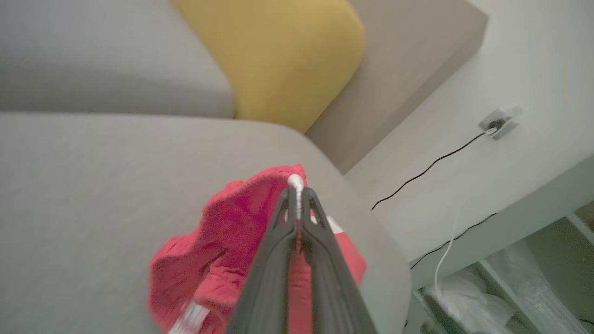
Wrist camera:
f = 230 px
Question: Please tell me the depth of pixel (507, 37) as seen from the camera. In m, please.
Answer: about 0.752 metres

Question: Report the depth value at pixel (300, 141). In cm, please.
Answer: about 59.8 centimetres

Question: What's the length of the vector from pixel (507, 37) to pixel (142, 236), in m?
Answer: about 1.176 metres

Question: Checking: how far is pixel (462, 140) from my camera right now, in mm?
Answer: about 866 millimetres

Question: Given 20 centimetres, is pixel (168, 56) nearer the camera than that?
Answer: no

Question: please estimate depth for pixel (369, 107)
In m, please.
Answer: about 0.783 metres

